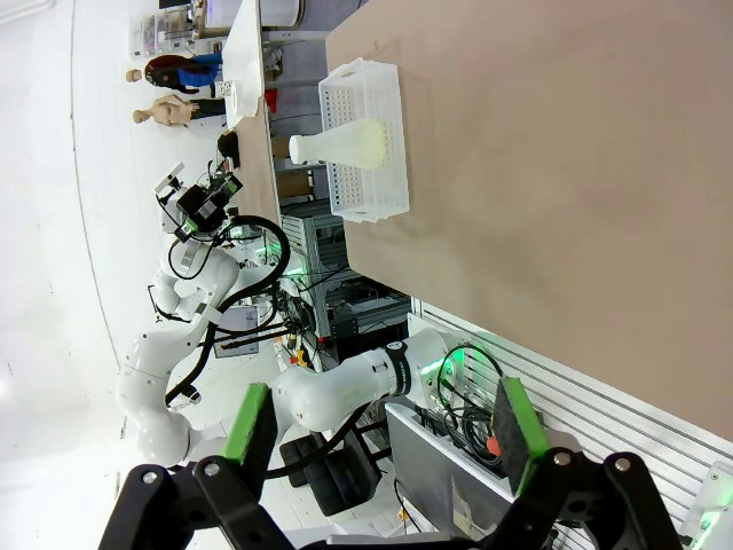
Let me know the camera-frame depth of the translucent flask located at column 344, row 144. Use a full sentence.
The translucent flask located at column 344, row 144 is at a depth of 0.85 meters.
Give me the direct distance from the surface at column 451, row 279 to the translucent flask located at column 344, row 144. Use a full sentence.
A straight line from the surface at column 451, row 279 to the translucent flask located at column 344, row 144 would be 0.38 meters long.
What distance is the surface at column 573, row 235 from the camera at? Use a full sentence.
The z-distance from the camera to the surface at column 573, row 235 is 0.44 meters.
